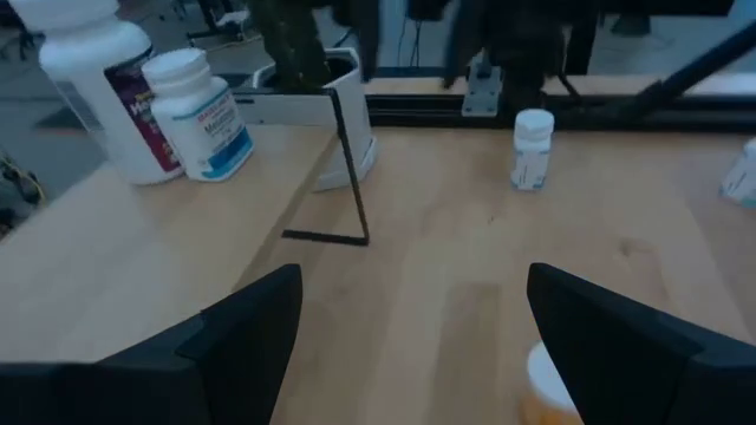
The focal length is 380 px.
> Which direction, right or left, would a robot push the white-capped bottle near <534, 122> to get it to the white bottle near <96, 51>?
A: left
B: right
A
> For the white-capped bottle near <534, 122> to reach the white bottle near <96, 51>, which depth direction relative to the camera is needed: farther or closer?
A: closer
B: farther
A
